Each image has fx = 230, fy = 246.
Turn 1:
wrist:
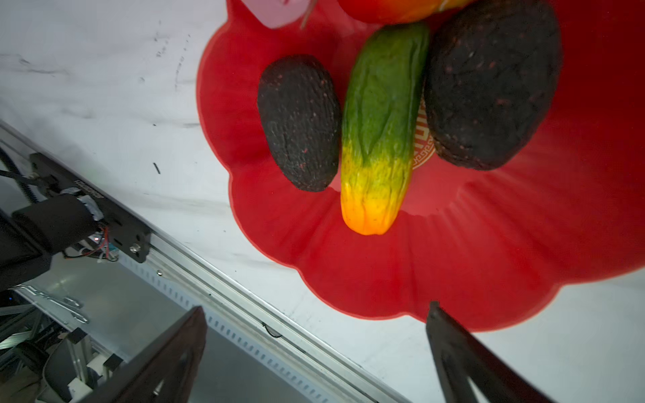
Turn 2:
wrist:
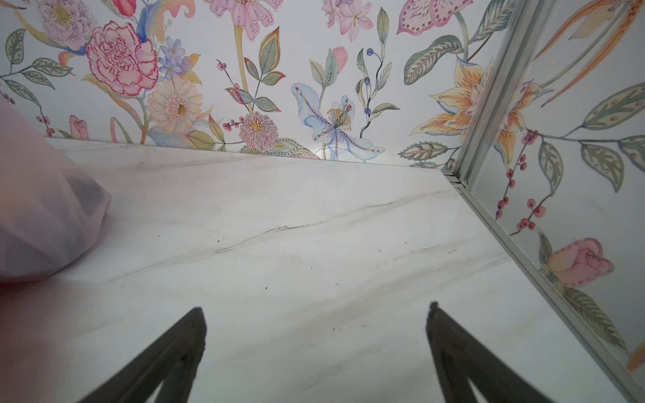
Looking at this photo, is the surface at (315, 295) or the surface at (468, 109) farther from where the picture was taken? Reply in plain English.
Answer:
Of the surface at (315, 295) and the surface at (468, 109), the camera is farther from the surface at (468, 109).
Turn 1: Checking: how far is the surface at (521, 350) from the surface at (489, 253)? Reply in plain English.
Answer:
The real-world distance between the surface at (521, 350) and the surface at (489, 253) is approximately 12.9 cm.
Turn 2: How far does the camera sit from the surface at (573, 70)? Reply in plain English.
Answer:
The surface at (573, 70) has a depth from the camera of 30.4 cm.
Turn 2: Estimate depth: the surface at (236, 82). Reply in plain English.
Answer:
The surface at (236, 82) appears at a camera distance of 48.5 cm.
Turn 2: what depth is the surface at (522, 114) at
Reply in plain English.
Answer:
The surface at (522, 114) is at a depth of 38.1 cm.
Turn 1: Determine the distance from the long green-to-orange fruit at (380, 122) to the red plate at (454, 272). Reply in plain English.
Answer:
Going straight from the long green-to-orange fruit at (380, 122) to the red plate at (454, 272) covers 11.9 cm.
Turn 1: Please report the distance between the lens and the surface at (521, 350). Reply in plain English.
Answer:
The surface at (521, 350) sits 20.5 cm from the camera.
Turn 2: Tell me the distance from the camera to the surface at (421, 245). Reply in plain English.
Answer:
In camera coordinates, the surface at (421, 245) has a depth of 29.0 cm.
